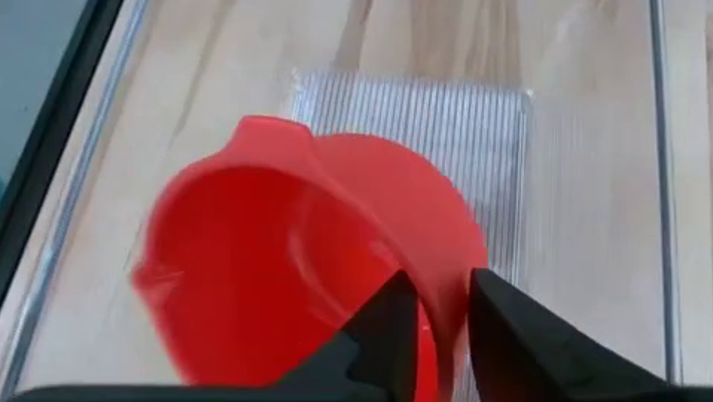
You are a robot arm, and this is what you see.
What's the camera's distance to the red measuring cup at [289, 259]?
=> About 154 mm from the camera.
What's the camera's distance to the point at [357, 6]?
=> About 270 mm from the camera.
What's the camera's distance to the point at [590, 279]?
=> About 205 mm from the camera.
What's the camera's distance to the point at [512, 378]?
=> About 72 mm from the camera.
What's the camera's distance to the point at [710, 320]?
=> About 192 mm from the camera.
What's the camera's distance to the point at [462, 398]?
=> About 197 mm from the camera.
